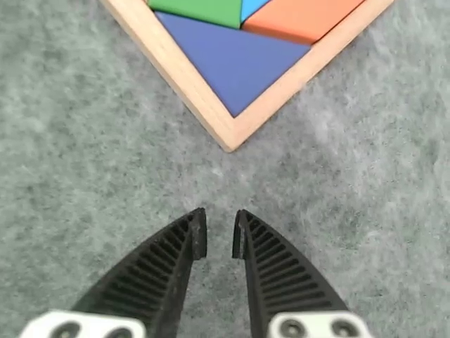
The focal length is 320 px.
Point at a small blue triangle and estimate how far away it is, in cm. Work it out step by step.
Pixel: (240, 63)
Edges: (217, 96), (232, 29)
Size in pixels = sqrt((232 - 217)**2 + (96 - 29)**2) = 69 px
Actual size ~ 2.7 cm
Depth = focal length * actual size / size in pixels = 320 * 2.7 / 69 = 12.5 cm
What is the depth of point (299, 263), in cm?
9.6
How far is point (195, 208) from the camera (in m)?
0.134
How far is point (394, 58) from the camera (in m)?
0.170
